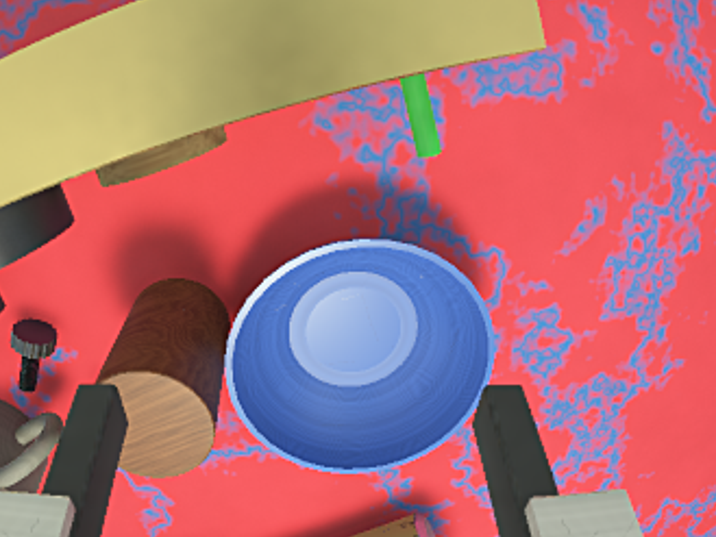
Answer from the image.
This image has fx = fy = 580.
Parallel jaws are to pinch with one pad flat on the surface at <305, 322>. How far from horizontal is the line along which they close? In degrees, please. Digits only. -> 88
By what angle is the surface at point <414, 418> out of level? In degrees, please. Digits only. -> 59
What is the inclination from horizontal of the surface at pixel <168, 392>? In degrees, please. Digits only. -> 1
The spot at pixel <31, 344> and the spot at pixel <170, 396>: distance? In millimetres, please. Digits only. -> 102
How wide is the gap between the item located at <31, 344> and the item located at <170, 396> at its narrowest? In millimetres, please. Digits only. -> 37
